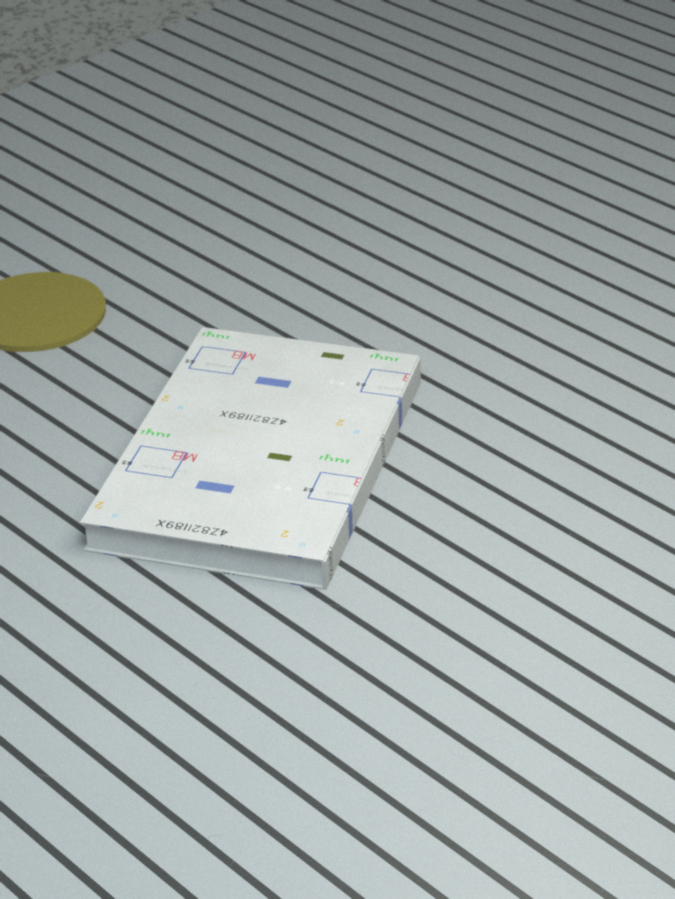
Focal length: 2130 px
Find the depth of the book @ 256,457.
around 1136 millimeters
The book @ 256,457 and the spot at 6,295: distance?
around 255 millimeters
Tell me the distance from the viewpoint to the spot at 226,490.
around 1113 millimeters
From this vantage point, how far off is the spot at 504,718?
around 993 millimeters
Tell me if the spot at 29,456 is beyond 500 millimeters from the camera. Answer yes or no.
yes
